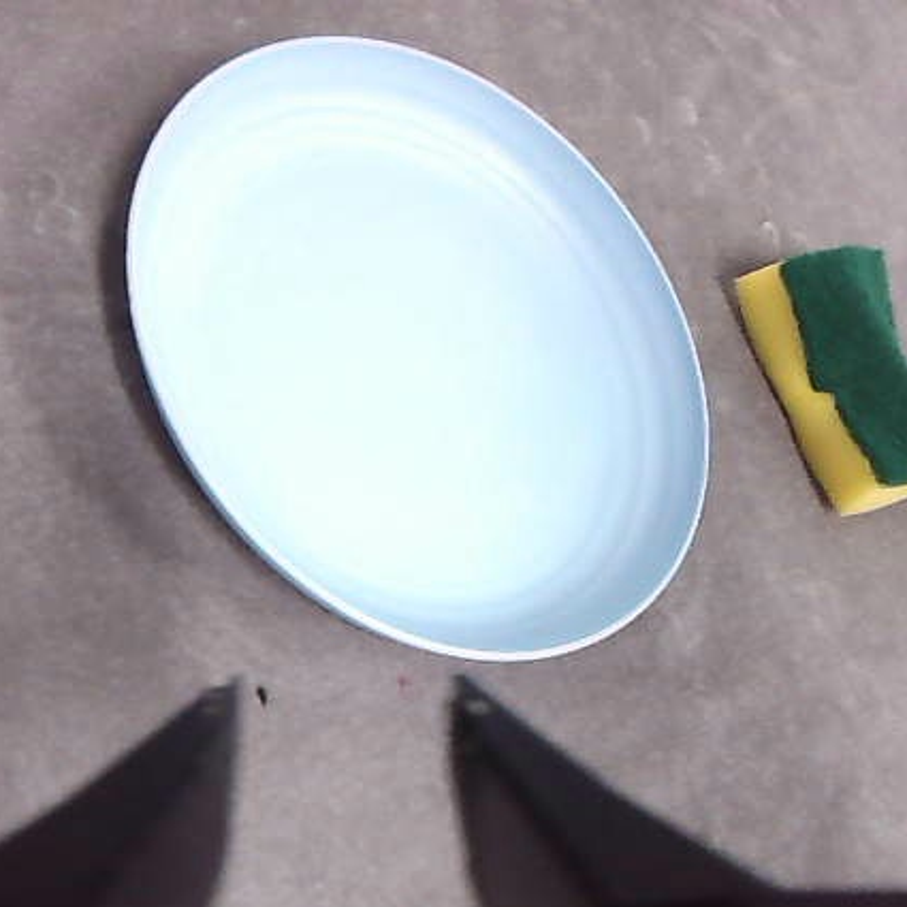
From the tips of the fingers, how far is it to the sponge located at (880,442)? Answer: 33.8 cm.
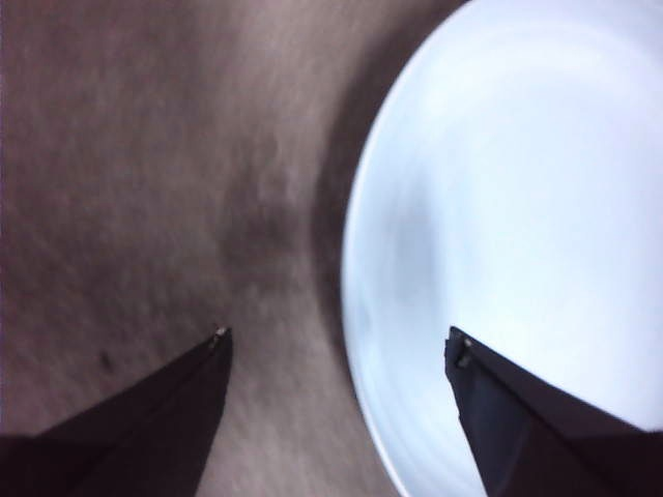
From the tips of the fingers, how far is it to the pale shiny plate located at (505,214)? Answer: 8.6 cm.
